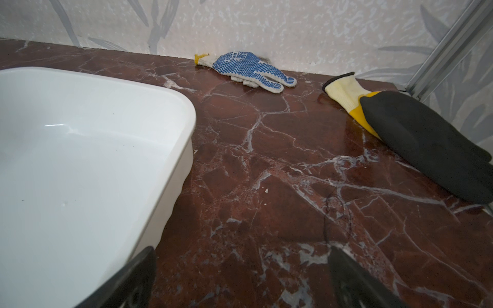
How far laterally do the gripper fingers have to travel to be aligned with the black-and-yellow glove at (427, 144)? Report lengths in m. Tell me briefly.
Something like 0.228 m right.
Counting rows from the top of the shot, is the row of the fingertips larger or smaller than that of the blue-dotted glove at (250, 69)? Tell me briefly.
The row number is larger for the fingertips.
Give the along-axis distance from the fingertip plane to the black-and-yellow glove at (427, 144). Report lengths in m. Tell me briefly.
Still 0.136 m.
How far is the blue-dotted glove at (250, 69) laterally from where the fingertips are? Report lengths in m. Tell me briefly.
Just about 0.016 m right.
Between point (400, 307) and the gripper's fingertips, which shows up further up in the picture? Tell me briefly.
The gripper's fingertips are further up in the picture.
